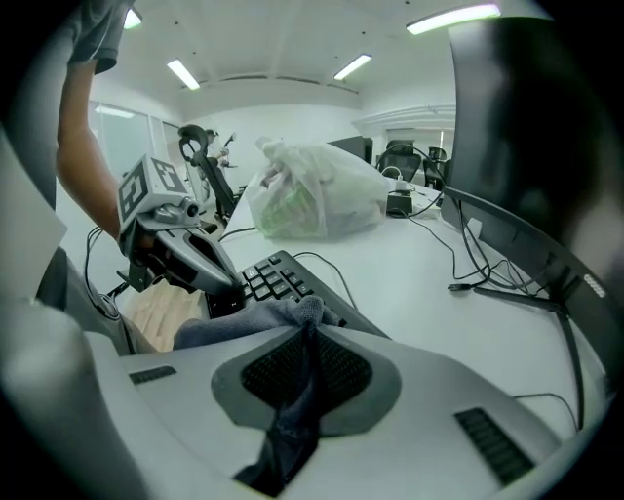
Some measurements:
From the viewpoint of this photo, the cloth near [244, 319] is 118 mm away.
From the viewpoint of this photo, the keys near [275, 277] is 181 mm away.
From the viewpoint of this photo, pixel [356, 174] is 249 mm away.
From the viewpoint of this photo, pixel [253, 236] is 320 mm away.
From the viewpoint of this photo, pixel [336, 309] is 141 mm away.
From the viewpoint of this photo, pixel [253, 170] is 3324 mm away.
